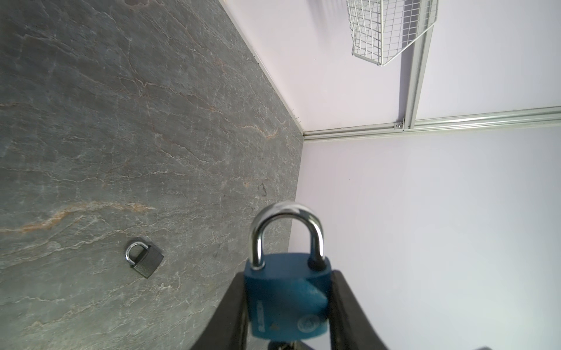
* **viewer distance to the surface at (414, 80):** 51.0 cm
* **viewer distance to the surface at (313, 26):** 46.8 cm
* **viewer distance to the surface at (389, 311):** 58.4 cm
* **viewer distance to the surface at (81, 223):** 22.3 cm
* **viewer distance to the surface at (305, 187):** 80.3 cm
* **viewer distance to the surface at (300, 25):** 47.2 cm
